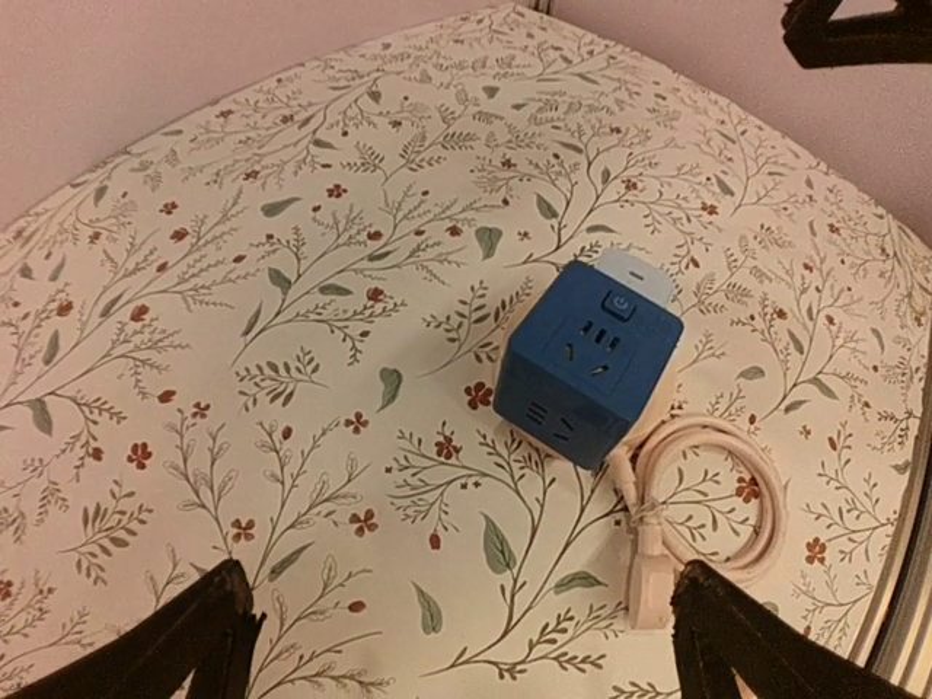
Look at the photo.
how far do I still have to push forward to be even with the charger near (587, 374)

about 10.0 cm

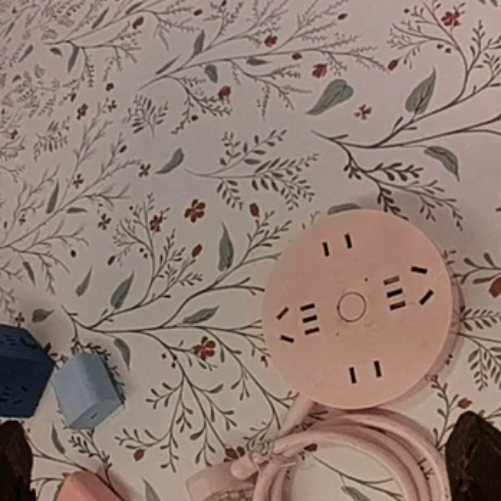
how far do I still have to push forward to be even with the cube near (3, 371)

about 18.6 cm

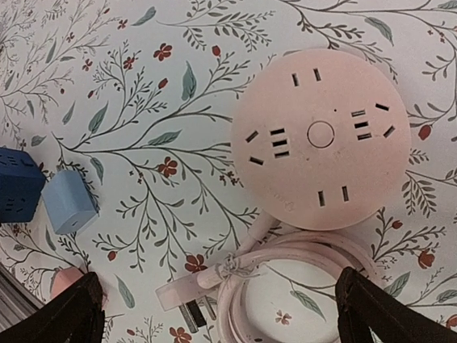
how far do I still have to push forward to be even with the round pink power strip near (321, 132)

about 6.5 cm

